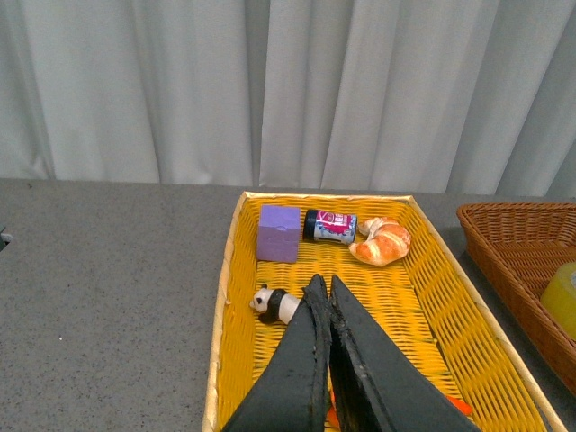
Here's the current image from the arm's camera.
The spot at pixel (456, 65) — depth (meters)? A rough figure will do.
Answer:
0.61
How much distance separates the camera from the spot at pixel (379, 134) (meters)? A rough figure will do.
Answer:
0.68
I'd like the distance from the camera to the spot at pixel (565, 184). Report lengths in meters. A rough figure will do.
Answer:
0.75
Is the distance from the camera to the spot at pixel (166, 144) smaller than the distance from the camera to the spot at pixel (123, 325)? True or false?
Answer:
false
